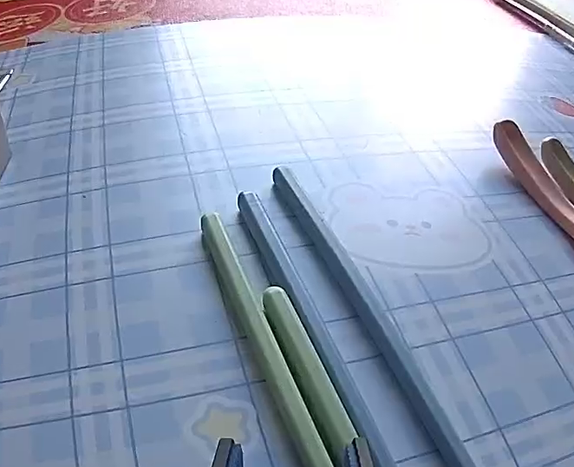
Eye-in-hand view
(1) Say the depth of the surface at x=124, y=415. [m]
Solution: 0.136 metres
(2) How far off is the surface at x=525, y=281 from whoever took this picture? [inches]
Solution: 7.3 inches
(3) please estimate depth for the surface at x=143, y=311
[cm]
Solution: 16.3 centimetres
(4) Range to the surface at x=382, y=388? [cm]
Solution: 14.9 centimetres
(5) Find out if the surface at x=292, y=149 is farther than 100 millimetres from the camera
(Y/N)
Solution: Y
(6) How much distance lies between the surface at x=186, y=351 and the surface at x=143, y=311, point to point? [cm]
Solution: 2.1 centimetres
